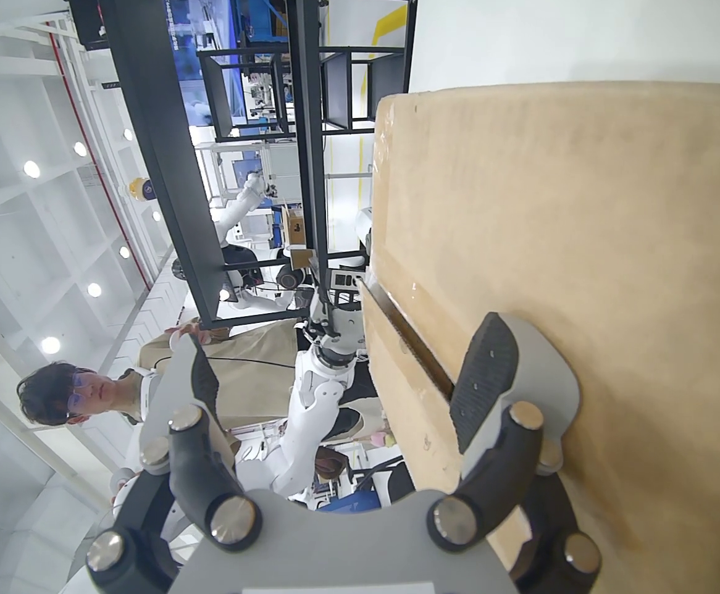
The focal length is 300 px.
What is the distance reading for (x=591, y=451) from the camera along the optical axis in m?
0.08

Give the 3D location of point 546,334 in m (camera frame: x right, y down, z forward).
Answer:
(0.056, 0.012, 0.087)

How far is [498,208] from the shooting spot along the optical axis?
0.316ft

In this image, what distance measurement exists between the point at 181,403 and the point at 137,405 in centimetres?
106.3

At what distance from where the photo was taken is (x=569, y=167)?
0.07 meters

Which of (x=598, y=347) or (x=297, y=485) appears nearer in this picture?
(x=598, y=347)

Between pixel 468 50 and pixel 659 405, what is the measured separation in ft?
1.39

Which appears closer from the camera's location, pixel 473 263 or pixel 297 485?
pixel 473 263

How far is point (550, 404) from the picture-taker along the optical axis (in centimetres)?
7.4

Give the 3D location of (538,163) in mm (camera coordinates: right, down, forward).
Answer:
(49, -36, 79)

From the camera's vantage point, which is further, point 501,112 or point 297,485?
point 297,485

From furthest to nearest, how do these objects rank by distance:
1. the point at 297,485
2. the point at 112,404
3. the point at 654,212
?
the point at 112,404
the point at 297,485
the point at 654,212

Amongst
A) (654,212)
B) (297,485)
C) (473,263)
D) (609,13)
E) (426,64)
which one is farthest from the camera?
(297,485)

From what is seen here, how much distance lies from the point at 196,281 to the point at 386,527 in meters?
0.77

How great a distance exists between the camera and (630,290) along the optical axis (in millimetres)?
65

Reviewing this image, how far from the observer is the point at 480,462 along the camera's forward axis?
2.56 inches

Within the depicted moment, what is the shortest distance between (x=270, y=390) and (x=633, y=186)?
0.94m

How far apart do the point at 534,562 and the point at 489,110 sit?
0.395ft

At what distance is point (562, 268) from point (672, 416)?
0.134ft

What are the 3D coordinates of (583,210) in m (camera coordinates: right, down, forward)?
(0.055, -0.021, 0.071)

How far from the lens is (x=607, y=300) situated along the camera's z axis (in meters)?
0.07

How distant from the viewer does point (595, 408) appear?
75 millimetres

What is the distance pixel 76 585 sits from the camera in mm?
367
